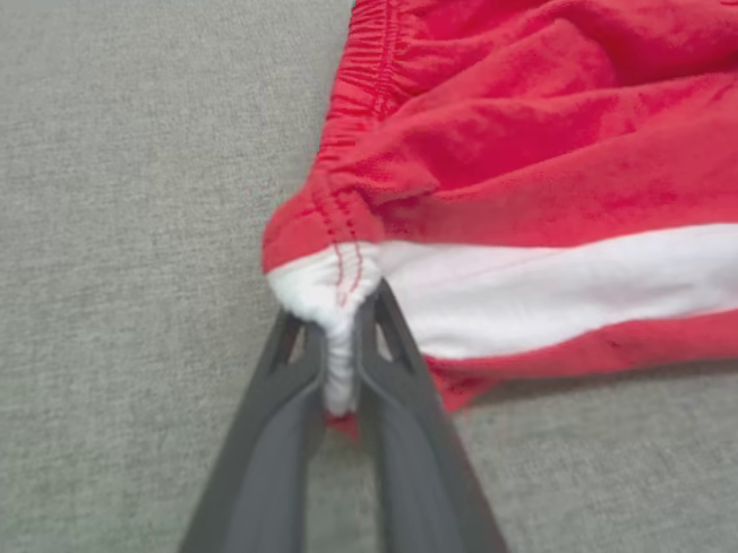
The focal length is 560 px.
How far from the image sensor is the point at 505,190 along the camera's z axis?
5.47 inches

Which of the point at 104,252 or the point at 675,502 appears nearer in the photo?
the point at 675,502

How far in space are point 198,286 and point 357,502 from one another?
0.215ft

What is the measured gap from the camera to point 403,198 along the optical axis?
133 mm

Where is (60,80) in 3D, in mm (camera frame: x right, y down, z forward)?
(-114, -73, 197)

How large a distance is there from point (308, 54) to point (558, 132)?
0.11 metres

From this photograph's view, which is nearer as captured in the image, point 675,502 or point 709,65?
point 675,502

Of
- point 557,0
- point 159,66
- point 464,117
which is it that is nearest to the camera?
point 464,117

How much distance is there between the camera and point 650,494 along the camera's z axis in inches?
4.74

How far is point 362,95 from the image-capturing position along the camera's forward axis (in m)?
0.17

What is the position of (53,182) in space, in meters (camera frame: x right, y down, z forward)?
(-0.095, -0.028, 0.162)

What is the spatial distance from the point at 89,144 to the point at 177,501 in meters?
0.12

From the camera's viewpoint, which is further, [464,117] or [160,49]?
[160,49]

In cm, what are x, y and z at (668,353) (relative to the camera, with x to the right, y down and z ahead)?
(7.2, 1.8, 13.6)

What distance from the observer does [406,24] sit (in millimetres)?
185

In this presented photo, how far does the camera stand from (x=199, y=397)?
0.406 feet

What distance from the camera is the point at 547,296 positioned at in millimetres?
133

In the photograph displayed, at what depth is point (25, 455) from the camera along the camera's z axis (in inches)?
4.50

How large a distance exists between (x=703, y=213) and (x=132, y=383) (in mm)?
150

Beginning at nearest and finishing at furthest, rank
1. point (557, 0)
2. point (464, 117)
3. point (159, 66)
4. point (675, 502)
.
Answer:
point (675, 502)
point (464, 117)
point (557, 0)
point (159, 66)

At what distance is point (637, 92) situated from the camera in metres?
0.17

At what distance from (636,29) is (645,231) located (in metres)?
0.08

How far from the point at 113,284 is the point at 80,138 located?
0.07m
